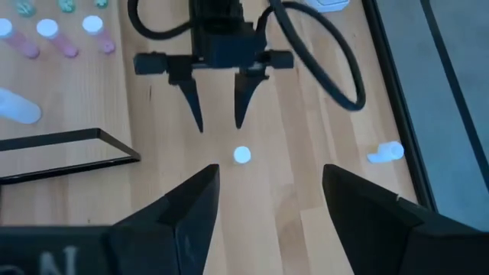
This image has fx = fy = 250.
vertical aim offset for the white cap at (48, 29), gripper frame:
Up: 75 mm.
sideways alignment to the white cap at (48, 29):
Left: 280 mm.
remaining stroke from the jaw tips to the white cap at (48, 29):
270 mm.
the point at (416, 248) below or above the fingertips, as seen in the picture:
Below.
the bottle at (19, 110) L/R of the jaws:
Left.
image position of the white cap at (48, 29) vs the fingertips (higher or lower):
Higher.
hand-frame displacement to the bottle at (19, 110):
Left: 315 mm; down: 28 mm; forward: 225 mm.
